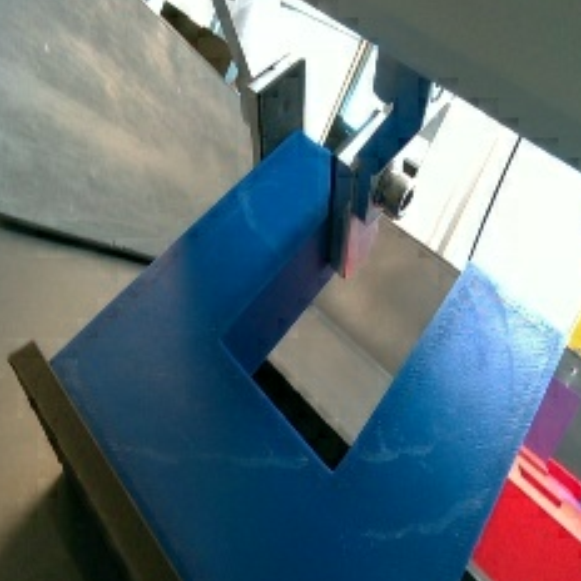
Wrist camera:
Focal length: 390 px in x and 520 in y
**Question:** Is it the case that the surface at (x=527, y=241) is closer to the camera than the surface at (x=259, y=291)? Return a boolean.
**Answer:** false

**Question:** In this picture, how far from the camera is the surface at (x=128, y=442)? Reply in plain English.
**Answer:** Looking through the camera, the surface at (x=128, y=442) is about 8.8 cm away.

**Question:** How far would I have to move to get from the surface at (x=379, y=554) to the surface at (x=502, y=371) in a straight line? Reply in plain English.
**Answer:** Straight-line distance, the surface at (x=379, y=554) to the surface at (x=502, y=371): 4.7 cm.

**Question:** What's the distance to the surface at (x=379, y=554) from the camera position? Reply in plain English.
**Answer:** The depth of the surface at (x=379, y=554) is 7.7 cm.

